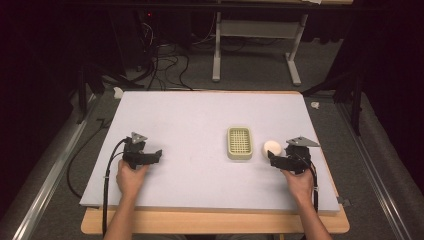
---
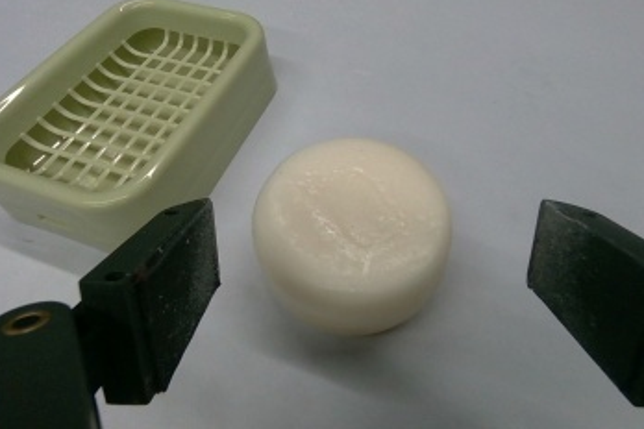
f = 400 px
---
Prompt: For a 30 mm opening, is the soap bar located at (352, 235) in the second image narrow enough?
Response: No

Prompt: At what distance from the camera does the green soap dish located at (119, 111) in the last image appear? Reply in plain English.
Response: The depth is 179 mm.

